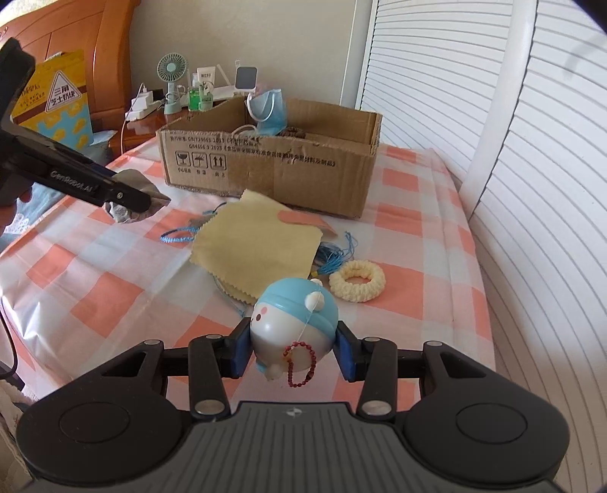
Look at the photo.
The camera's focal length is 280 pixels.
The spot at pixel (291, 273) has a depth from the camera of 215 mm.
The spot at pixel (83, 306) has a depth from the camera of 187 mm.
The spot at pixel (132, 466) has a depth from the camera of 37 mm.
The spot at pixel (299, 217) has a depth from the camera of 259 mm.
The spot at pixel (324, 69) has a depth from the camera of 891 mm.
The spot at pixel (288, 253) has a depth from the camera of 223 mm.
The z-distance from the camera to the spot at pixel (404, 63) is 585 mm.
